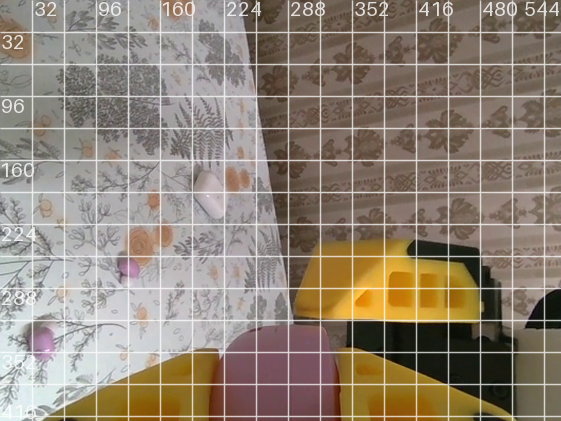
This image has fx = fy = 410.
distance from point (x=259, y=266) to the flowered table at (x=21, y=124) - 41cm
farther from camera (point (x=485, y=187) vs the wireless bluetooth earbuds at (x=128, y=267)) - Point (x=485, y=187)
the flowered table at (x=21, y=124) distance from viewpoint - 30cm
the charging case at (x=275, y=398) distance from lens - 7cm
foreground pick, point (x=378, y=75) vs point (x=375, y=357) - Point (x=375, y=357)
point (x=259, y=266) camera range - 64cm
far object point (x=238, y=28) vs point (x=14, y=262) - Point (x=238, y=28)
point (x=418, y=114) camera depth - 68cm
